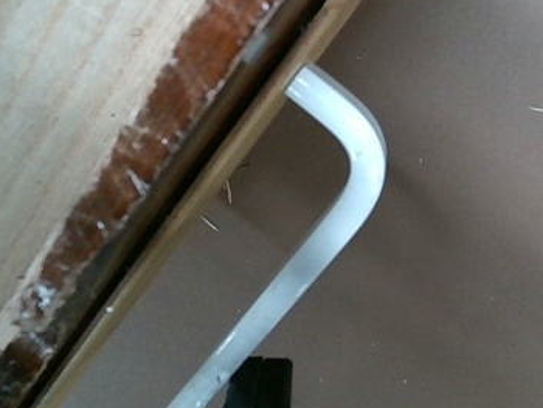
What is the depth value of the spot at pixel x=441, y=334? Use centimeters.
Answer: Roughly 30.3 cm.
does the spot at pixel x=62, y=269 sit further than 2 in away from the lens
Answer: yes
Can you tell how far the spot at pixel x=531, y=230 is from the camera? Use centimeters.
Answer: It's about 27.8 cm away.
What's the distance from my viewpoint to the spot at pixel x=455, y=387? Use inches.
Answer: I'd estimate 12.2 in.
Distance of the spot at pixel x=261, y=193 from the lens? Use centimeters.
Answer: Roughly 30.3 cm from the viewpoint.
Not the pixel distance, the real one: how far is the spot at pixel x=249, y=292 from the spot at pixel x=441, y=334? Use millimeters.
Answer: Approximately 100 mm.
